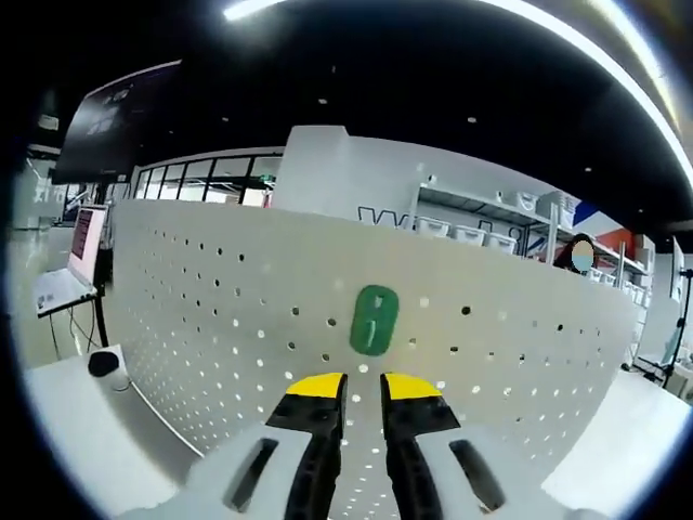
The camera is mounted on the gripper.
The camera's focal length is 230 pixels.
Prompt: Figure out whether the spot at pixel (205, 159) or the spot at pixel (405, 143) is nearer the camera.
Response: the spot at pixel (405, 143)

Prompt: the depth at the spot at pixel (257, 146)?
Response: 3.26 meters

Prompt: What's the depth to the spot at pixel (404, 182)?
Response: 2.52 meters

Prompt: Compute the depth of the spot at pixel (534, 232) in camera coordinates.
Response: 2.24 meters

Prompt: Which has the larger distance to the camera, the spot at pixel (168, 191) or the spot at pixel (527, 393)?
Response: the spot at pixel (168, 191)

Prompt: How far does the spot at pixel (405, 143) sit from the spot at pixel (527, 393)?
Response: 2.92 meters

